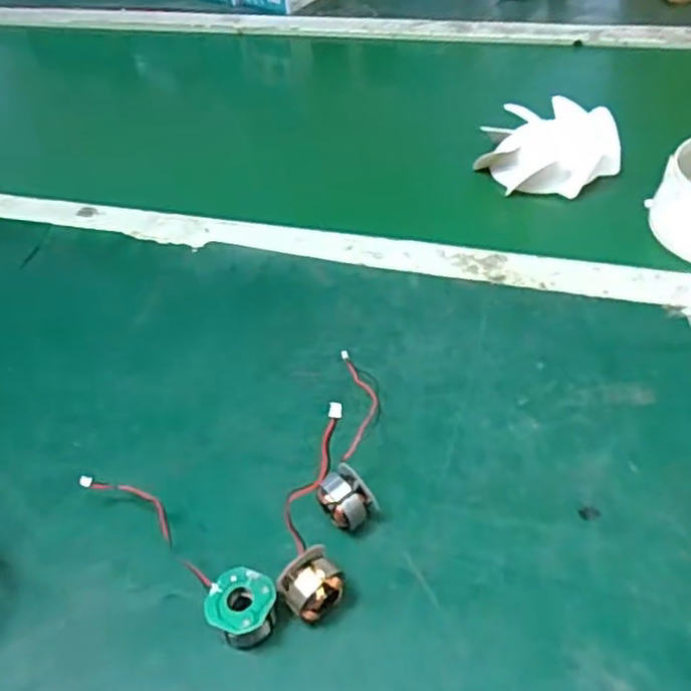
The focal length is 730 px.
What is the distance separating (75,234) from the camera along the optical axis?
0.602m

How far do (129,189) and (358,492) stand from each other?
77.0 centimetres

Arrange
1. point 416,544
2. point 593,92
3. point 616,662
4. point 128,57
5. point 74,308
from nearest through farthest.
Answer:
point 616,662 → point 416,544 → point 74,308 → point 593,92 → point 128,57

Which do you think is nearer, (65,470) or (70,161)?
(65,470)

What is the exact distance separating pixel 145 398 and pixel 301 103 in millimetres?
700

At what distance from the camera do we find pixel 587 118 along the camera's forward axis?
24.08 inches

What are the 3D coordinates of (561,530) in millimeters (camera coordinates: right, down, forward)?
(110, 94, 368)

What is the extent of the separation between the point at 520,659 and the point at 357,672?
0.241 ft

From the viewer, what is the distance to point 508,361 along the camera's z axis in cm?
45.6

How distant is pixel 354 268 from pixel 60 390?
0.218 metres

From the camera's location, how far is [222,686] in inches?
12.91

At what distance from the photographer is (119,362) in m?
0.479

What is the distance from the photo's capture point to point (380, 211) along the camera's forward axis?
1115 mm

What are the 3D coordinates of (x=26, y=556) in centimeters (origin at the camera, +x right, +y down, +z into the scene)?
(-16.7, 11.1, 38.1)

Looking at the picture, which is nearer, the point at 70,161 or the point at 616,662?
the point at 616,662

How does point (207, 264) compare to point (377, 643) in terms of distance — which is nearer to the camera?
point (377, 643)

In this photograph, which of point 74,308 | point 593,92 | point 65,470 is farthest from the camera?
point 593,92

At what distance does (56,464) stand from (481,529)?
0.801 feet

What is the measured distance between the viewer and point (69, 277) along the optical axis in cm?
56.2

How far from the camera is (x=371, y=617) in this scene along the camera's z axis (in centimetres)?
34.4

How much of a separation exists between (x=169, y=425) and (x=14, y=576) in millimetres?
115

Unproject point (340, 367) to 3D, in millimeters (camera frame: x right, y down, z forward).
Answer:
(-3, 14, 465)

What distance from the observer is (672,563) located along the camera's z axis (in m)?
0.351
